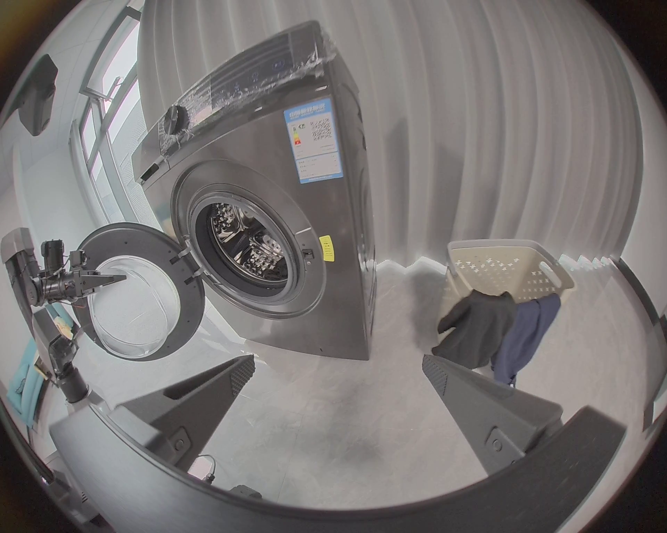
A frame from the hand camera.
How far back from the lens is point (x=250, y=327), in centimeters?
That's 63 cm.
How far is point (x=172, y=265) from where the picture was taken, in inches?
Estimated at 16 in.
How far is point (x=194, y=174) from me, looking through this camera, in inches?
Roughly 11 in from the viewpoint.
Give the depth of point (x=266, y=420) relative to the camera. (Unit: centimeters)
Roughly 46 cm.
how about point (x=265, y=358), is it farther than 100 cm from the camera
no
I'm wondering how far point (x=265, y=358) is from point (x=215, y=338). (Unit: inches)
Roughly 13 in in a straight line.
